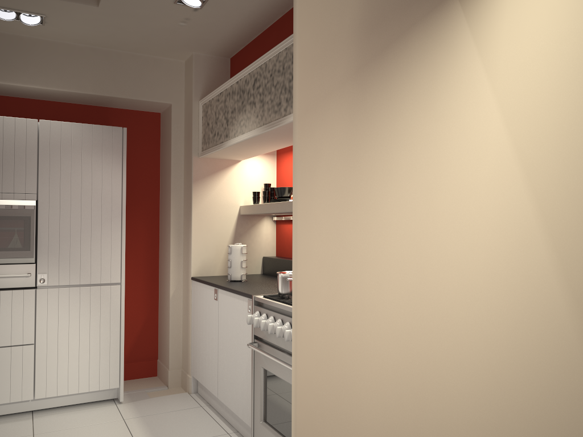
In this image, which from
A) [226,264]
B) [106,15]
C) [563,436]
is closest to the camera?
[563,436]

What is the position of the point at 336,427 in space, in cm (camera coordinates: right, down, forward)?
(3, 13, 30)

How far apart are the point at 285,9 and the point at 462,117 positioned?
3681 millimetres

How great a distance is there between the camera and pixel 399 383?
25 centimetres

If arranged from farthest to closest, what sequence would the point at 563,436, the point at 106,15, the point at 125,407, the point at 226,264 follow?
the point at 226,264 → the point at 125,407 → the point at 106,15 → the point at 563,436

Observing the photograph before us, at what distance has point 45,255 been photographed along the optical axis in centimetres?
387

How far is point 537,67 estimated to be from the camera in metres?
0.19

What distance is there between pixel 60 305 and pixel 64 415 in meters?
0.84

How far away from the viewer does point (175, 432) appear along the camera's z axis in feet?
11.7

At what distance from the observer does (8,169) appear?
148 inches

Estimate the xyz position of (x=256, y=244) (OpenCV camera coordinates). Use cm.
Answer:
(-33, 27, 473)

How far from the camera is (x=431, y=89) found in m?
0.23

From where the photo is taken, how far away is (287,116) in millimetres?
2996

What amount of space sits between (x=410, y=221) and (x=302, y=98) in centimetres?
14

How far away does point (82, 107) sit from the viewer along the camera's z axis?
185 inches

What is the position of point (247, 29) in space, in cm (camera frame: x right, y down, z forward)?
(-34, -146, 398)

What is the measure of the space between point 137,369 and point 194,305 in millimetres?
1091

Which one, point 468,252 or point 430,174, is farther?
point 430,174

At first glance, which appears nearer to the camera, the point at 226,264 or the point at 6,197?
the point at 6,197

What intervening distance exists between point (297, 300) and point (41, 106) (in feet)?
16.0

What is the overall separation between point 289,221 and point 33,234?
208 centimetres

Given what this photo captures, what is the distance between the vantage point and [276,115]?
3.14 m
